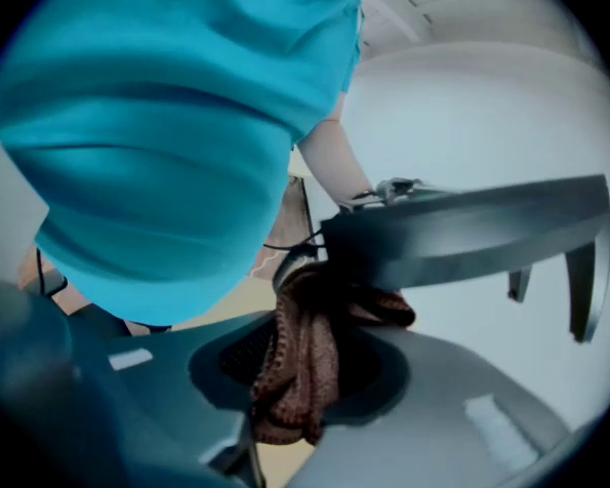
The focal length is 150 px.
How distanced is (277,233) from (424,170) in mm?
1456

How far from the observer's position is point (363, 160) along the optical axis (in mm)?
1363

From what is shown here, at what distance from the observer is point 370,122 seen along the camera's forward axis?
4.399 ft

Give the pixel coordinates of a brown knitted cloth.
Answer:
(301, 359)

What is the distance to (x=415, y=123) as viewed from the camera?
873mm

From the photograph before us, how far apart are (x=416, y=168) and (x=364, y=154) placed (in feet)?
2.134

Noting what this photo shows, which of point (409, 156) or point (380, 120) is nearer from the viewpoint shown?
point (409, 156)

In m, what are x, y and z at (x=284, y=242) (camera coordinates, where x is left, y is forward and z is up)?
(0.227, 1.702, 0.017)

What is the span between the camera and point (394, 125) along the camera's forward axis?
1064 millimetres

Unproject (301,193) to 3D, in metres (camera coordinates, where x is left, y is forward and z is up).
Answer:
(0.044, 2.310, 0.782)

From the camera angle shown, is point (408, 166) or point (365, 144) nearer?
point (408, 166)

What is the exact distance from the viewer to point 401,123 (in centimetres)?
99.5

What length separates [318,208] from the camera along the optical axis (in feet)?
6.285

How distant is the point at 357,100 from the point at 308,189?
146.3cm

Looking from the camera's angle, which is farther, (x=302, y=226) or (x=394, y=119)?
(x=302, y=226)

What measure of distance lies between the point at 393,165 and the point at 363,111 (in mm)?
1072

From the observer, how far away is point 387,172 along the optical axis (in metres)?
1.095

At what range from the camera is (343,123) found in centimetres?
179.4
